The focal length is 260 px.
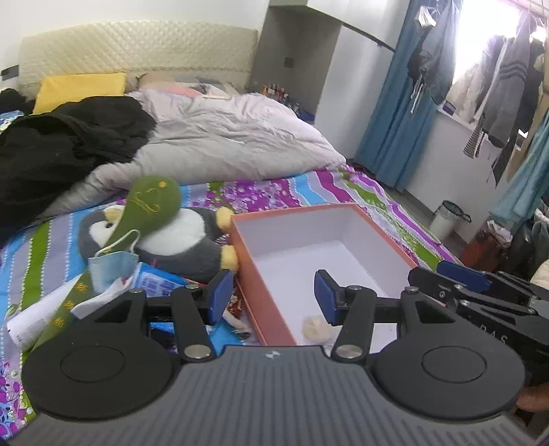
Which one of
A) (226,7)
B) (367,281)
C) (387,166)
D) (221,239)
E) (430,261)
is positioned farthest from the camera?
(387,166)

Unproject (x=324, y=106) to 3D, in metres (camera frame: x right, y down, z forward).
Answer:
(0.397, -0.870, 1.894)

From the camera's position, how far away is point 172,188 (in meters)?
0.425

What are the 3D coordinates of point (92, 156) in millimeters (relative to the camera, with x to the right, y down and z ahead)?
(-458, -149, 518)

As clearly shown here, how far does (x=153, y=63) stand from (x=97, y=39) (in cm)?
47.1

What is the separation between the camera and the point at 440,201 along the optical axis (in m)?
2.007

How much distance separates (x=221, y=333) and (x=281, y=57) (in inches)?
84.29

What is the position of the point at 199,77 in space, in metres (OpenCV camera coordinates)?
(-0.545, -1.000, 1.620)

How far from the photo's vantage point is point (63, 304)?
0.277m

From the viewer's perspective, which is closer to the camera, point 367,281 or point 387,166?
point 367,281

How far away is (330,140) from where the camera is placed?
7.194 ft

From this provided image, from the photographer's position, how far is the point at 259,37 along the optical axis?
5.471 feet

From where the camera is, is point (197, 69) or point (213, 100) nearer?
point (213, 100)

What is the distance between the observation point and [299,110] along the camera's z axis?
1918 millimetres

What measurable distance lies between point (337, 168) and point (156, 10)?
1626mm

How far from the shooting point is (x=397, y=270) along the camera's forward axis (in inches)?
19.10

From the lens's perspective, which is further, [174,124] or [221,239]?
[174,124]

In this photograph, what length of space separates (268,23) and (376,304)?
216.6 cm

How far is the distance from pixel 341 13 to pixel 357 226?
1675mm

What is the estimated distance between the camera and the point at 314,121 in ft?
6.357

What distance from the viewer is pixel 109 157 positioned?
21.34 inches

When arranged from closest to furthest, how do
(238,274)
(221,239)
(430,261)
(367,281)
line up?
1. (238,274)
2. (221,239)
3. (367,281)
4. (430,261)
